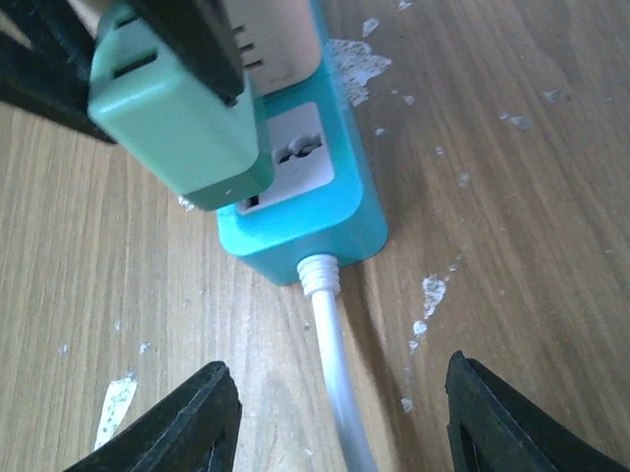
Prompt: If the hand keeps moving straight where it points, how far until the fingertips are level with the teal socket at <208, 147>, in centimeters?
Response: 3.1 centimeters

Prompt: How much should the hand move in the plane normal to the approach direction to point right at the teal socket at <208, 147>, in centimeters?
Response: left by 3.2 centimeters / up by 4.5 centimeters

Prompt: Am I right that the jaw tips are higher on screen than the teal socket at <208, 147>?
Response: no

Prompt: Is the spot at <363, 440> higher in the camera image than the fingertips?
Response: no

